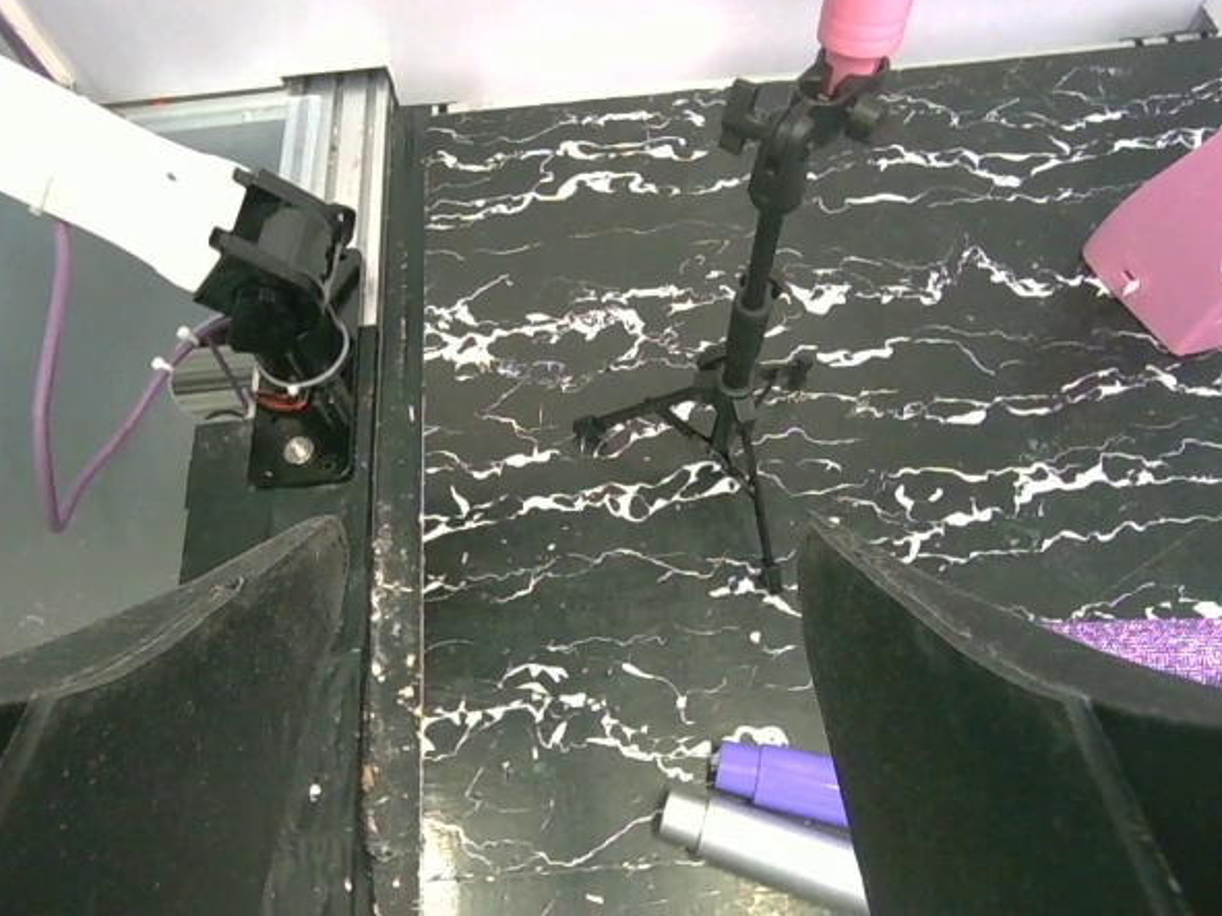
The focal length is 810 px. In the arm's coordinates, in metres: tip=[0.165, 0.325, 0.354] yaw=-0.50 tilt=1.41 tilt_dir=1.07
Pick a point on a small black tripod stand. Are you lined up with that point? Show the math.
Small black tripod stand: pixel (730, 383)
Spot straight below the gripper: (601, 789)
Offset right in the image ≈ 0.077 m
Offset up in the image ≈ 0.189 m
Image right, in the arm's axes = (cos(yaw), sin(yaw)) = (cos(-0.50), sin(-0.50)) = (0.878, -0.479)
Image up, in the arm's axes = (-sin(yaw), cos(yaw)) = (0.479, 0.878)
Move = offset right · image right + offset up · image up = 0.077 · (0.878, -0.479) + 0.189 · (0.479, 0.878) = (0.158, 0.129) m
Target = tip + move = (0.165, 0.325) + (0.158, 0.129) = (0.323, 0.454) m
Distance to move = √(0.158² + 0.129²) = 0.204 m
Lined up (within 0.02 m)? 0.204 ≥ 0.02, so no
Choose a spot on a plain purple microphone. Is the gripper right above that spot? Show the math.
Plain purple microphone: pixel (782, 780)
Spot straight below the gripper: (601, 789)
Offset right in the image ≈ 0.093 m
Offset up in the image ≈ -0.002 m
Image right, in the arm's axes = (cos(yaw), sin(yaw)) = (cos(-0.50), sin(-0.50)) = (0.878, -0.479)
Image up, in the arm's axes = (-sin(yaw), cos(yaw)) = (0.479, 0.878)
Move = offset right · image right + offset up · image up = 0.093 · (0.878, -0.479) + (-0.002) · (0.479, 0.878) = (0.081, -0.046) m
Target = tip + move = (0.165, 0.325) + (0.081, -0.046) = (0.246, 0.279) m
Distance to move = √(0.081² + (-0.046)²) = 0.093 m
Lined up (within 0.02 m)? 0.093 ≥ 0.02, so no
